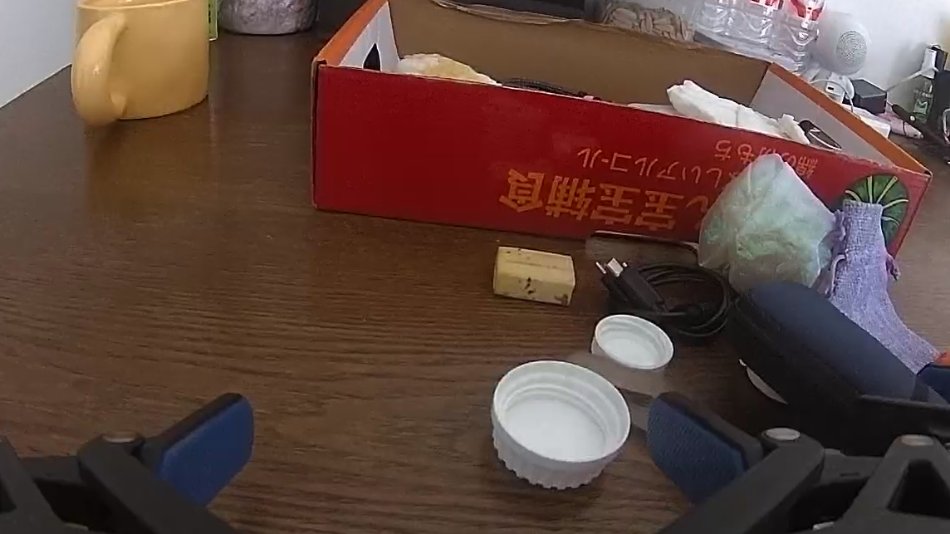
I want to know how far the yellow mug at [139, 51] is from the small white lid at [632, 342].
Roughly 32.4 cm.
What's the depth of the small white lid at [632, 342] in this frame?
It's 21.6 cm away.
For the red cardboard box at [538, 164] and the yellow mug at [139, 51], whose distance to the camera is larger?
It's the yellow mug.
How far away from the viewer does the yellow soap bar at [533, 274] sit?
It's roughly 24.1 cm from the lens.
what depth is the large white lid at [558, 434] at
I'd say 16.9 cm.
